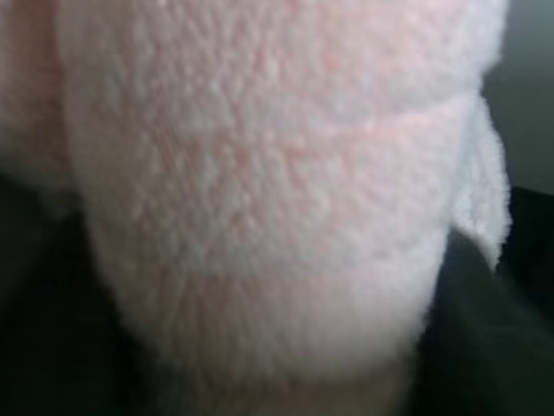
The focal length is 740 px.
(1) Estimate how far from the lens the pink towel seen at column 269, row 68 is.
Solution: About 55 millimetres
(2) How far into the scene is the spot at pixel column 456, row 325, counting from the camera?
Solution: About 66 millimetres
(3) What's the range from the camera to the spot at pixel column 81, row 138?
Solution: About 61 millimetres
